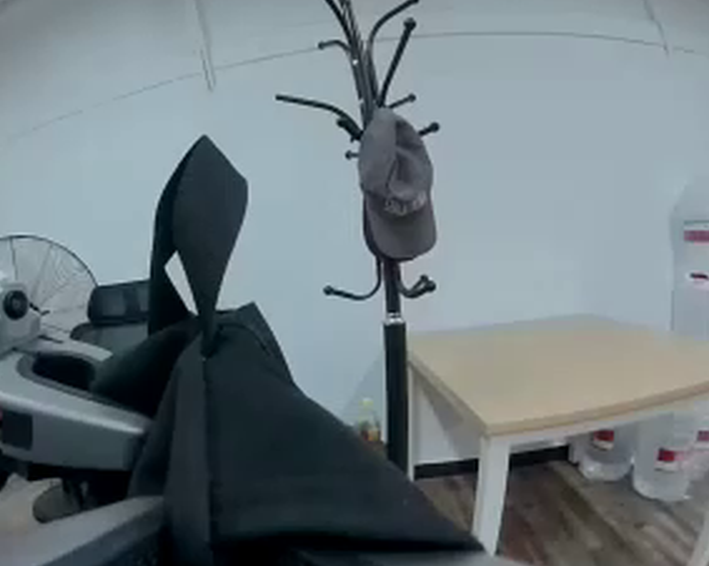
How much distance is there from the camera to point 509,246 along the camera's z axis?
1.844 metres

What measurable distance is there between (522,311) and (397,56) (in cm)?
146.2

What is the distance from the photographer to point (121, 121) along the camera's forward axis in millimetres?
1577

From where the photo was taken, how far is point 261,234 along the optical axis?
171.3 cm

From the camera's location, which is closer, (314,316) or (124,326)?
(124,326)

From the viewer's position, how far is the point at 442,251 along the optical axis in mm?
1813

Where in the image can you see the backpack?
(209,409)

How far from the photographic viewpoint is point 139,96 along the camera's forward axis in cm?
158.6

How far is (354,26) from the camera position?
788 millimetres

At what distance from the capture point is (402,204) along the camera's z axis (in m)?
0.699

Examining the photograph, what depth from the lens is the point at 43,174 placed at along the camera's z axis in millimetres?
1513

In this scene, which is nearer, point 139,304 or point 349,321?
point 139,304

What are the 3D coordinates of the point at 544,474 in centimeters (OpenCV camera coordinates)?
(101.0, 91.7, 183.1)

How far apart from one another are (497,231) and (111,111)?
196.3 centimetres

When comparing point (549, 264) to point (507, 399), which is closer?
point (507, 399)

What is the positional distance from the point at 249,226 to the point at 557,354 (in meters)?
1.323

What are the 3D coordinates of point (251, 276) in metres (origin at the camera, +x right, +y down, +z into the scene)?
(-0.466, -0.033, 1.714)

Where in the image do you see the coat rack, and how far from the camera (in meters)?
[392,339], 0.838 meters

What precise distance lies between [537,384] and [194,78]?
6.108ft
